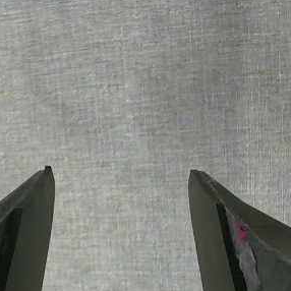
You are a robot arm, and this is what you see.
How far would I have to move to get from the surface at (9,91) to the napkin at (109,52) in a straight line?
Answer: 6.1 centimeters.
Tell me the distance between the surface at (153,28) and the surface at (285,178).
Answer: 10.2 centimeters.
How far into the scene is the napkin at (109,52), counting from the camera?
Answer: 20.5 centimeters.
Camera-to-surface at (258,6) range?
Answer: 19.1 centimeters.
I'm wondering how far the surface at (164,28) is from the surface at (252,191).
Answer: 9.6 centimeters.
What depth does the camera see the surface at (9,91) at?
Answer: 21.7 centimeters.
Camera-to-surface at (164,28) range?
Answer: 19.9 centimeters.
